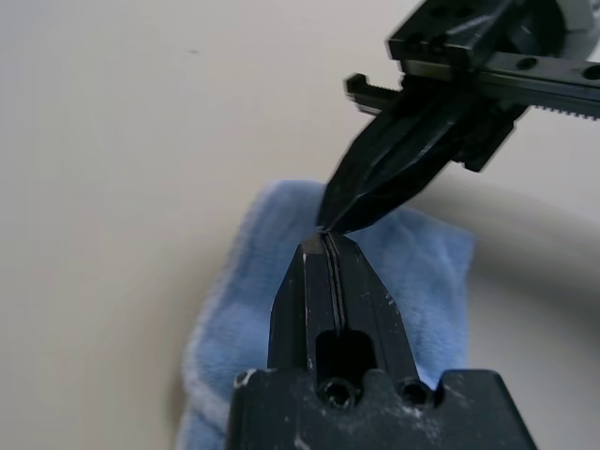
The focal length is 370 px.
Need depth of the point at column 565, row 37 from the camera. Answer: Approx. 15.3 centimetres.
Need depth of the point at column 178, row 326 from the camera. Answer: Approx. 19.4 centimetres.
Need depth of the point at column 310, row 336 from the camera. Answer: Approx. 7.4 centimetres.
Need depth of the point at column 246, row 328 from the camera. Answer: Approx. 18.3 centimetres.
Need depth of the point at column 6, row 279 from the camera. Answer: Approx. 21.0 centimetres.
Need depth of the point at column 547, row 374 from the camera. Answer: Approx. 18.3 centimetres.
